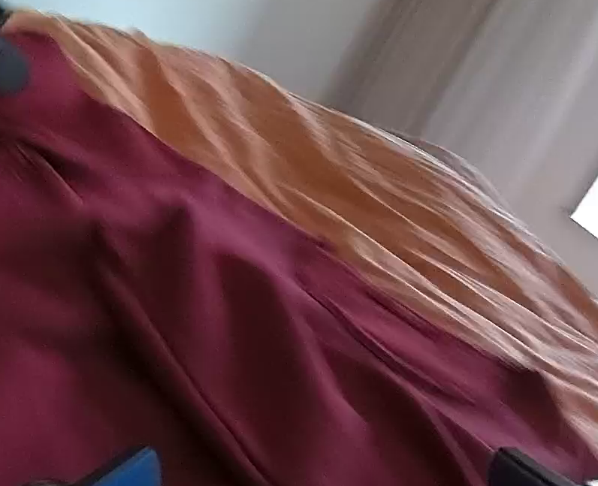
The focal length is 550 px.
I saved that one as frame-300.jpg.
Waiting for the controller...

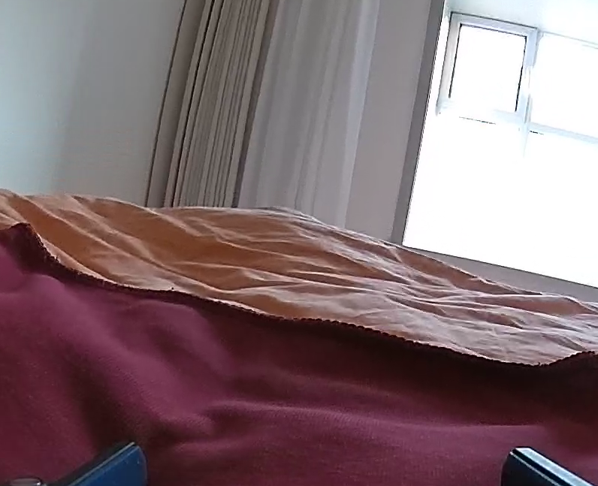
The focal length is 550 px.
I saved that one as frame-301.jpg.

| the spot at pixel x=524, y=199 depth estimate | 289 cm |
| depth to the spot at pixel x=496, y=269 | 267 cm |
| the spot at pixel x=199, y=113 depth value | 302 cm |
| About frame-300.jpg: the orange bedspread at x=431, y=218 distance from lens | 51 cm |
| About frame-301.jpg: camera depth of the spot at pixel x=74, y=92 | 233 cm |
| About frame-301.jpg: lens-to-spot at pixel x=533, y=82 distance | 293 cm |
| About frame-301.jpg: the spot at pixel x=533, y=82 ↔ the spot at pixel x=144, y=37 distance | 215 cm |
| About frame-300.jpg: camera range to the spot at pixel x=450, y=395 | 28 cm |
